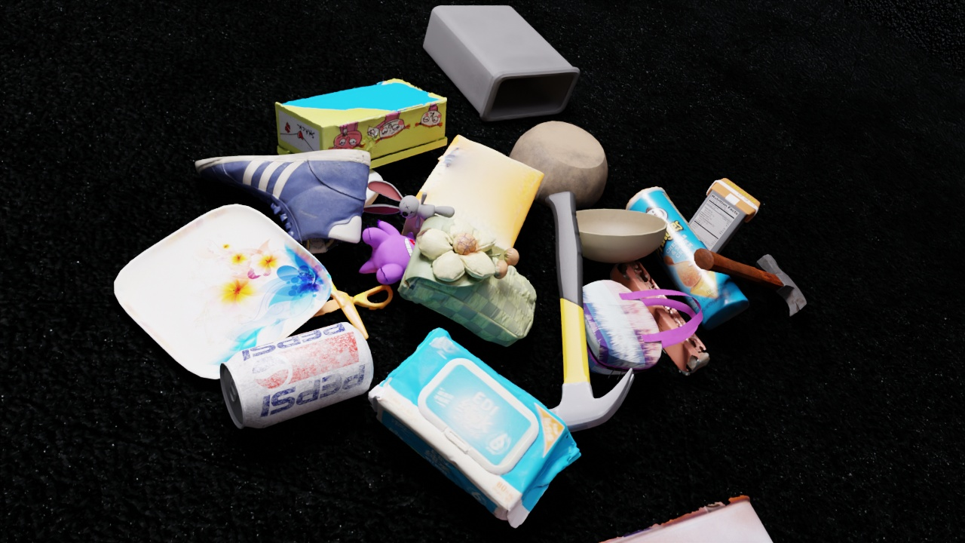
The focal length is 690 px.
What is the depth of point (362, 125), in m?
0.941
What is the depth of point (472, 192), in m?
0.922
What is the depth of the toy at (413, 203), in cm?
86.4
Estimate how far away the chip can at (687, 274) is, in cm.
102.4
